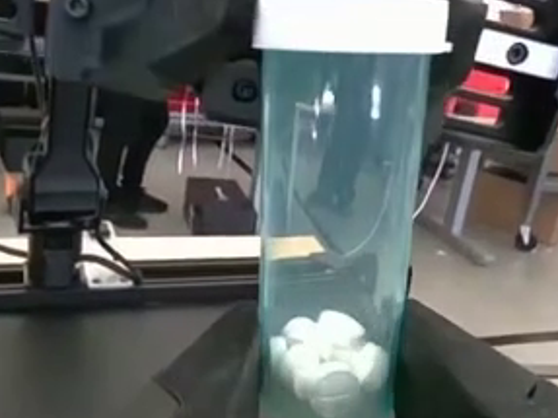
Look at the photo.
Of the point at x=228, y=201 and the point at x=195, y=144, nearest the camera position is the point at x=228, y=201.
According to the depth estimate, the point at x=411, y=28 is 0.081 meters from the camera.
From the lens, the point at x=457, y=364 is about 0.079 meters away.
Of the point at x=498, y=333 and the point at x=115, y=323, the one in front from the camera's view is the point at x=115, y=323.
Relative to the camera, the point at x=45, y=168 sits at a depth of 0.604 meters.
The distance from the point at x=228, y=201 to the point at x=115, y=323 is 2.440 meters.
